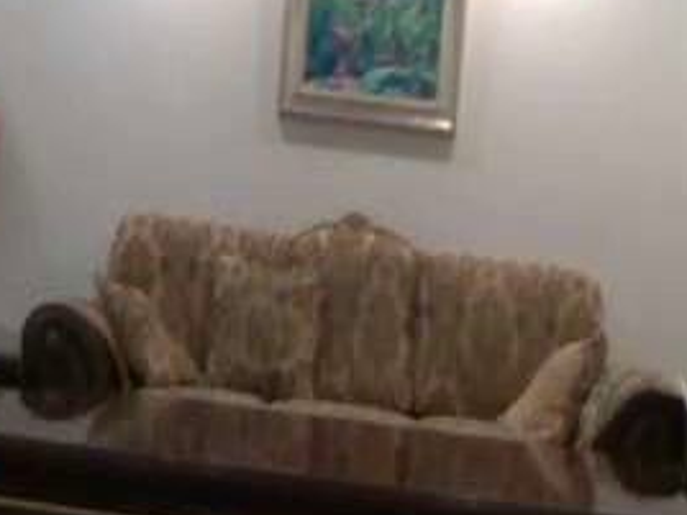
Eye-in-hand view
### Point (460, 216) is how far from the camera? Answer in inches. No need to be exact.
147 in, roughly.

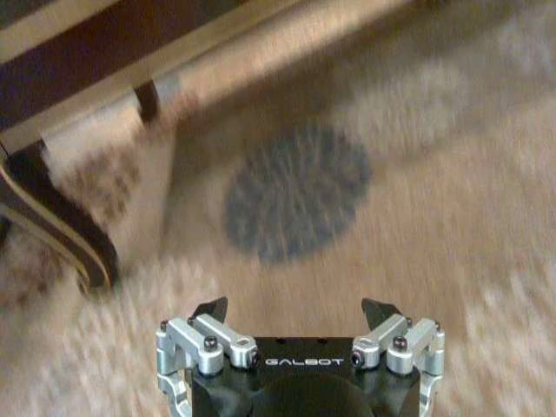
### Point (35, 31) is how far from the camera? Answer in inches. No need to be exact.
15 in, roughly.

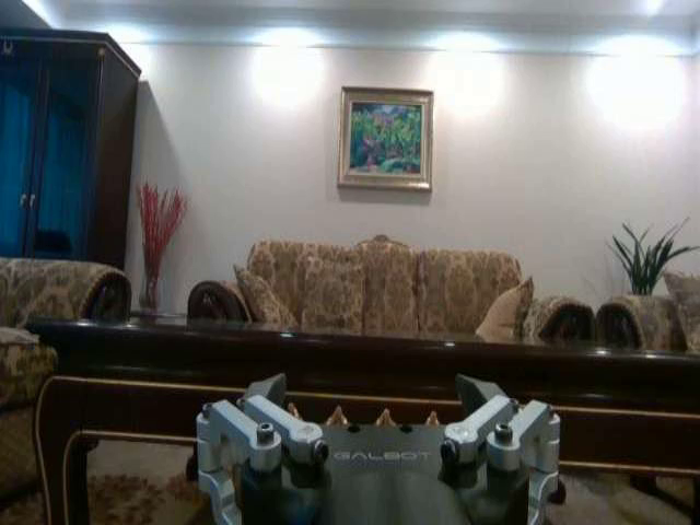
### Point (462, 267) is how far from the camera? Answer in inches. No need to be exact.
102 in, roughly.

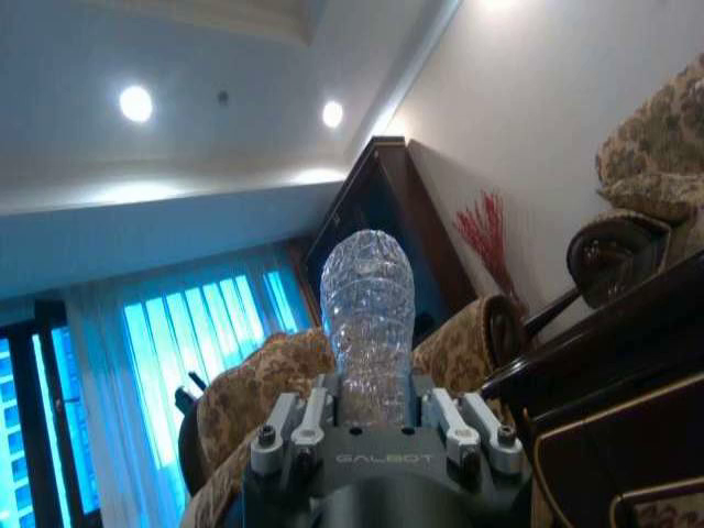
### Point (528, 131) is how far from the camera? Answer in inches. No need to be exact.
98 in, roughly.

